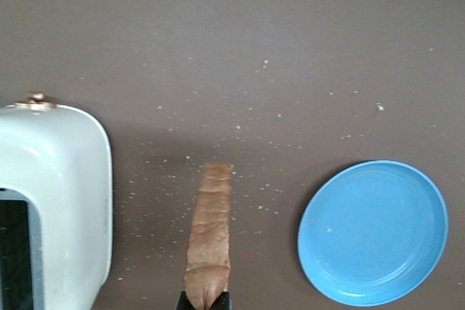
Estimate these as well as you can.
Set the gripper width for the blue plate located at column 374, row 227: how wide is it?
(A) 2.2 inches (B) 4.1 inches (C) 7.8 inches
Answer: (C) 7.8 inches
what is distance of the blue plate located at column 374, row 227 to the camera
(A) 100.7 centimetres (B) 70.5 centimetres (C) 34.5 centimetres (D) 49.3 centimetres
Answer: (D) 49.3 centimetres
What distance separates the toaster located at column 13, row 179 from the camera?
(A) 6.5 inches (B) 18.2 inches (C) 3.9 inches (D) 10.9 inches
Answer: (D) 10.9 inches
